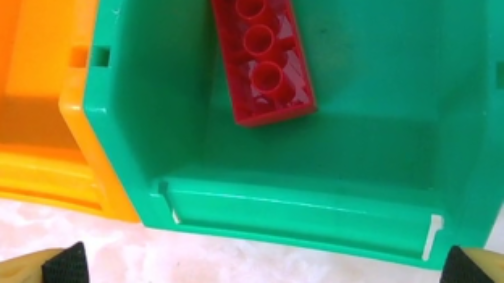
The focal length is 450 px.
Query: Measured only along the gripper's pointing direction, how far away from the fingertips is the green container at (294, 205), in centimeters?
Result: roughly 5.2 centimetres
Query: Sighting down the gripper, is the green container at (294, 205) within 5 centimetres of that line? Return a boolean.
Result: true
